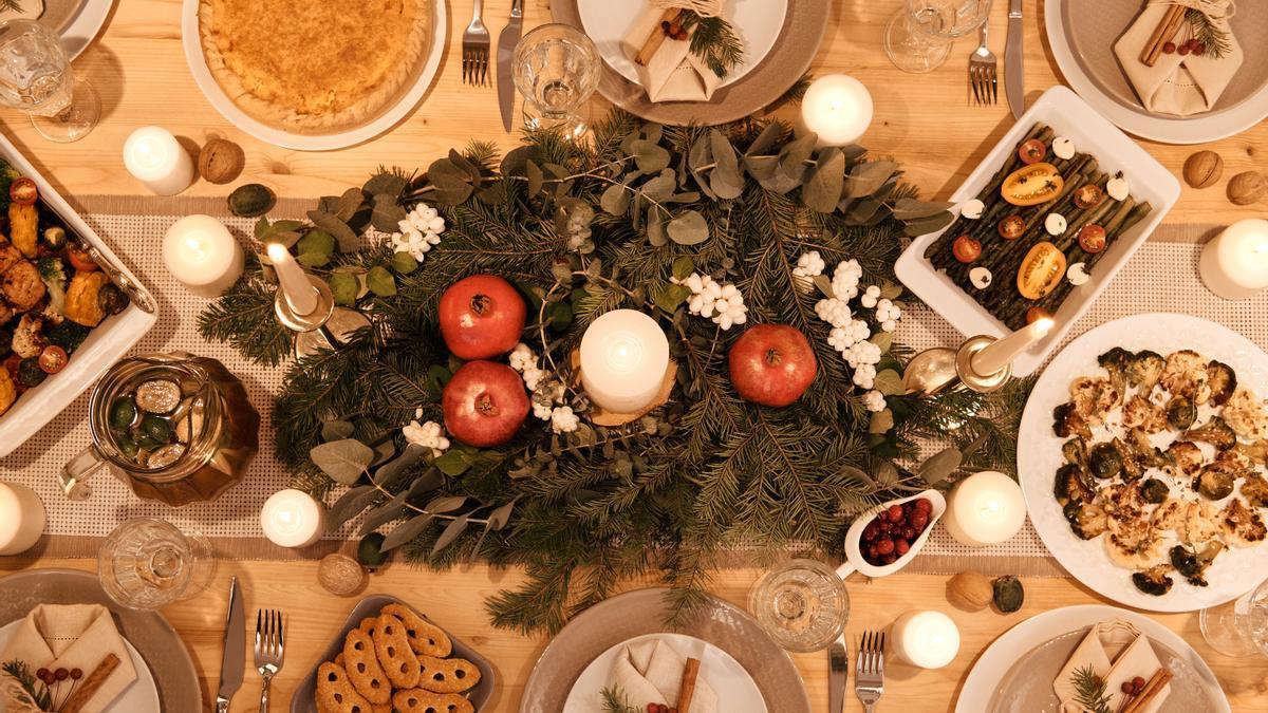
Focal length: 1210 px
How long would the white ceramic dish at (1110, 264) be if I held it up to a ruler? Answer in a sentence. The estimate for the length of the white ceramic dish at (1110, 264) is 25.2 centimetres.
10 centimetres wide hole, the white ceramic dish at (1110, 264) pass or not no
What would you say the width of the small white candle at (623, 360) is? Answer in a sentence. A grasp on the small white candle at (623, 360) requires a jaw opening of about 7.4 centimetres.
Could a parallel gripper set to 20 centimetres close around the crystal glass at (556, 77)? yes
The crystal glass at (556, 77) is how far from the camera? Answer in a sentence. The camera is separated from the crystal glass at (556, 77) by 120.0 centimetres.
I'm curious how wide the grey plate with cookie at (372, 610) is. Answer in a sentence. The true width of the grey plate with cookie at (372, 610) is 16.7 centimetres.
